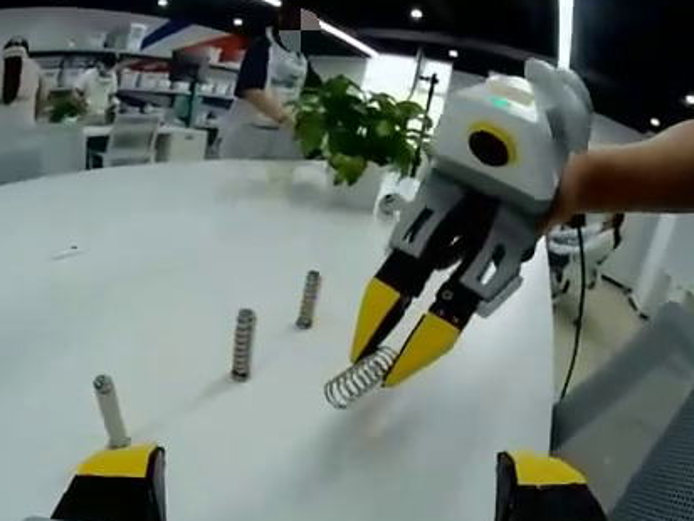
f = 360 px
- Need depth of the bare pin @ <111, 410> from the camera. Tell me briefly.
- Around 5.8 inches.
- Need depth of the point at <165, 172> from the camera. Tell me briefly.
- Around 37.2 inches.
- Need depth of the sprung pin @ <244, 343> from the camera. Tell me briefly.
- Around 9.7 inches.
